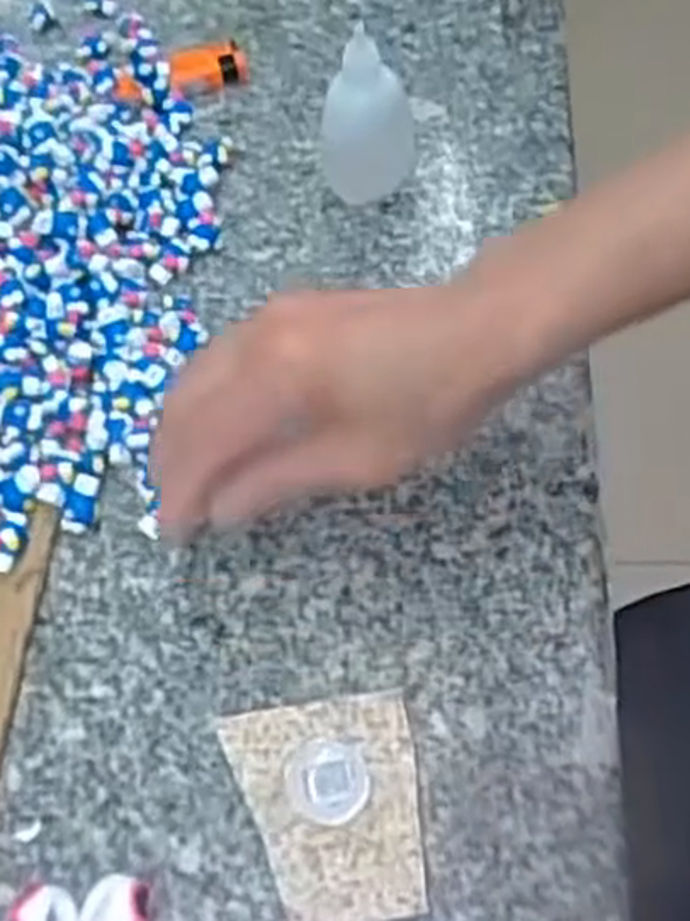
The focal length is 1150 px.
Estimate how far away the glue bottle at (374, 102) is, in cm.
51.9
